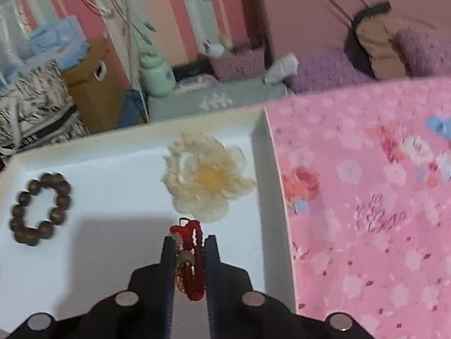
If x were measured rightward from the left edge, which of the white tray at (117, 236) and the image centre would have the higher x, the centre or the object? the centre
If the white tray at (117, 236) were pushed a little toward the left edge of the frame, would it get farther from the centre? yes
